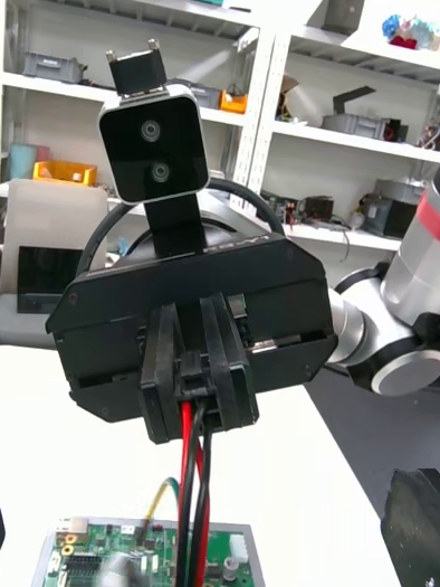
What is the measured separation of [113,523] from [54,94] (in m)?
2.733

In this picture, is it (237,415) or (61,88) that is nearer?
(237,415)

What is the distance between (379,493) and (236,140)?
6.473 feet

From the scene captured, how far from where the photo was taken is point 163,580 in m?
0.358

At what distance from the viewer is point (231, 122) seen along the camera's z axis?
2409mm

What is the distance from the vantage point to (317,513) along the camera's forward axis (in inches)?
26.62

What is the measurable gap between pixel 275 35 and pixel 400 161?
54.72 inches

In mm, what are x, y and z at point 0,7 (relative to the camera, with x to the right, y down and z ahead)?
(-1038, -1356, 1996)

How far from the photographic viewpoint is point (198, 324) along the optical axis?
0.593ft

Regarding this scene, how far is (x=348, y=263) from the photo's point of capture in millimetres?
3231

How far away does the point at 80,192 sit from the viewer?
6.180 ft

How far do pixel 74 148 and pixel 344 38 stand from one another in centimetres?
167.2

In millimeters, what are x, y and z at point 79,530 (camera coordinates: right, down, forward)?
(-123, 209, 381)

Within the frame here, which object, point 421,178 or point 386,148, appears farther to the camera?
point 421,178

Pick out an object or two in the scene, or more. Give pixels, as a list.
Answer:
- wires [187,501]

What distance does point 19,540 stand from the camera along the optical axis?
0.530 metres

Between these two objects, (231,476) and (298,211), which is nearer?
(231,476)

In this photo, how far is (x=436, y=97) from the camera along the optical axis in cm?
293.7
